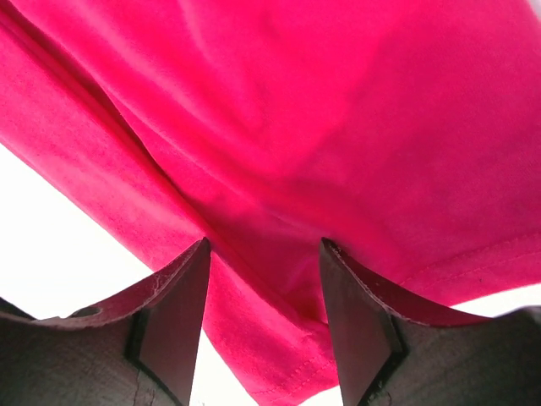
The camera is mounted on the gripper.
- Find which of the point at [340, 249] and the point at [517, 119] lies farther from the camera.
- The point at [340, 249]
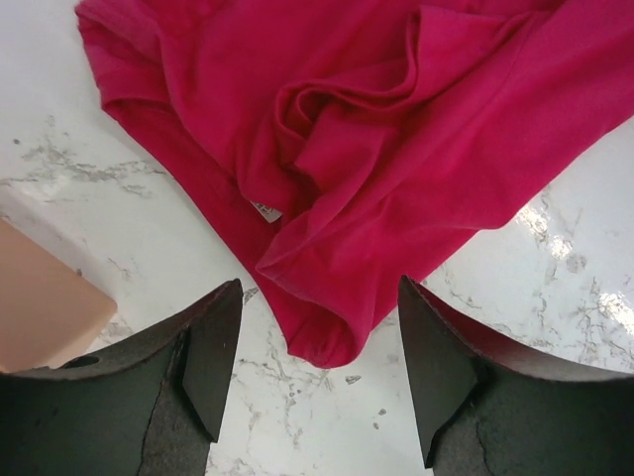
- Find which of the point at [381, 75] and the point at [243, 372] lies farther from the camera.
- The point at [243, 372]
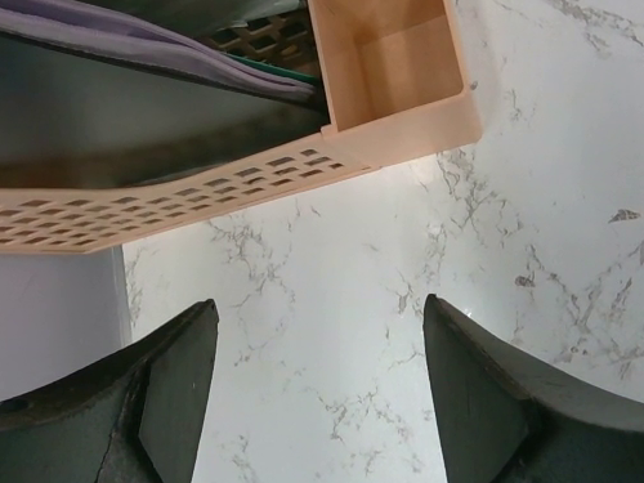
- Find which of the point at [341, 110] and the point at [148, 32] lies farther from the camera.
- The point at [341, 110]
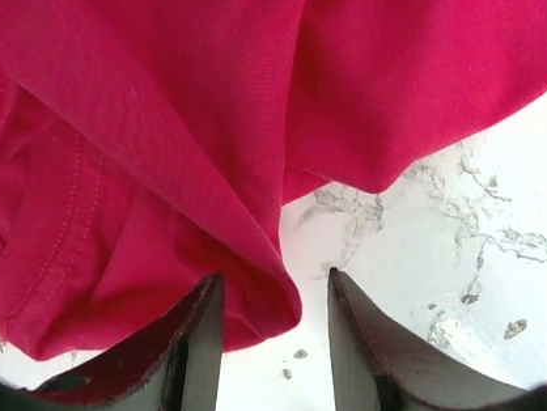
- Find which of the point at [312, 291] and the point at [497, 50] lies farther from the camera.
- The point at [312, 291]
